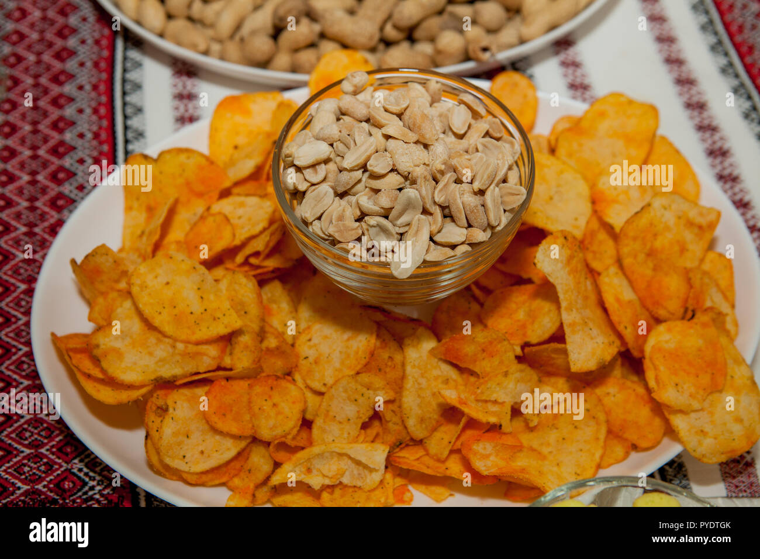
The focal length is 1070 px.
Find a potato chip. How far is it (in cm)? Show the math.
Position in the image: (544, 440)
Opposite edges: (474, 467), (605, 423)
Size in pixels = √((605 - 474)² + (467 - 423)²) = 138 px
True size ≈ 5.7 cm
Distance from the camera = focal length · true size / size in pixels = 1070 · 5.7 / 138 = 44.2 cm
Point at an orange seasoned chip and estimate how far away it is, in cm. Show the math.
Position in the image: (578, 303)
Opposite edges: (554, 233), (600, 366)
Size in pixels = √((600 - 554)² + (366 - 233)²) = 141 px
True size ≈ 5.9 cm
Distance from the camera = focal length · true size / size in pixels = 1070 · 5.9 / 141 = 44.8 cm
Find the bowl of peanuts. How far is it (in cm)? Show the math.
Position in the image: (402, 183)
Opposite edges: (272, 179), (532, 183)
Size in pixels = √((532 - 272)² + (183 - 179)²) = 260 px
True size ≈ 10.3 cm
Distance from the camera = focal length · true size / size in pixels = 1070 · 10.3 / 260 = 42.4 cm
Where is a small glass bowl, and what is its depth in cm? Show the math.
Position in the image: (425, 273)
Opposite edges: (336, 283), (502, 105)
Size in pixels = √((502 - 336)² + (283 - 105)²) = 243 px
True size ≈ 9.8 cm
Distance from the camera = focal length · true size / size in pixels = 1070 · 9.8 / 243 = 43.2 cm
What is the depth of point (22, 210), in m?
0.551
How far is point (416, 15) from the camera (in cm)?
57.6
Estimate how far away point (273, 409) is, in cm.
43.8
